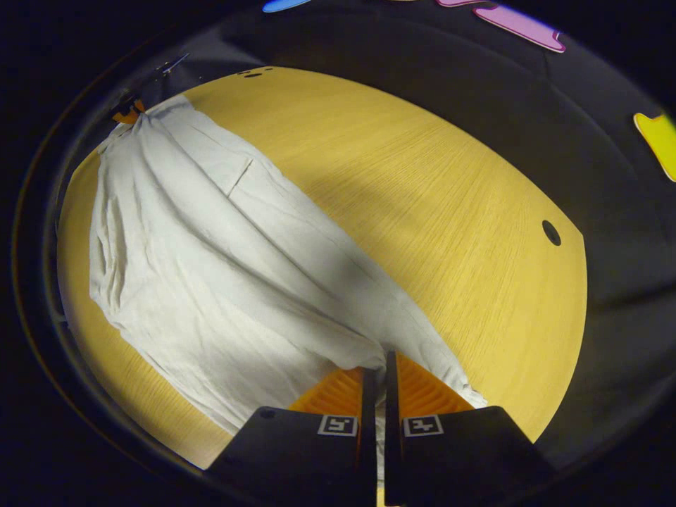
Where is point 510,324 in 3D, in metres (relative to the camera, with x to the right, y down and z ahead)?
(0.185, 0.089, 0.181)

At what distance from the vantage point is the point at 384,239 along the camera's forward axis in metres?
0.208

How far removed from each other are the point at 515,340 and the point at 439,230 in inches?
6.69

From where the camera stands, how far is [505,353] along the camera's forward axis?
16.5 centimetres

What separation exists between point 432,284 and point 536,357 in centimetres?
18.4

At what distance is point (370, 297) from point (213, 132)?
1.109 feet

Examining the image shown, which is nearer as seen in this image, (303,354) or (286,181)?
(303,354)

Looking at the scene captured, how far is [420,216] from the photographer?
22.9 centimetres

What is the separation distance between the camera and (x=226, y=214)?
0.177 metres

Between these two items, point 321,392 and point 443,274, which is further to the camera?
point 443,274

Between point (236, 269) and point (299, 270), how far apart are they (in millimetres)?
49

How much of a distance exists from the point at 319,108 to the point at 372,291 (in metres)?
0.376

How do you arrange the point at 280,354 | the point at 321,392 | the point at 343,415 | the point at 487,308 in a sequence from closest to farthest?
the point at 343,415 < the point at 321,392 < the point at 280,354 < the point at 487,308

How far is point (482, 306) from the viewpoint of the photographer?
0.187m

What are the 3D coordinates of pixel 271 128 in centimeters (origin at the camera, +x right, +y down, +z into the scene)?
(-10.9, -20.9, 28.0)

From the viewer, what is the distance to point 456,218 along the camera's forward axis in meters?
0.238

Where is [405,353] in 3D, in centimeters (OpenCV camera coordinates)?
(4.6, 8.2, 14.3)

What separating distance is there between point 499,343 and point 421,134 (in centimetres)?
38.2

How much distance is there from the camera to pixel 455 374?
13.7cm

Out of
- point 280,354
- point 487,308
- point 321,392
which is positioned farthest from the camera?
point 487,308

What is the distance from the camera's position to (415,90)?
365mm

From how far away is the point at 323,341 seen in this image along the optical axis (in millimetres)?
136
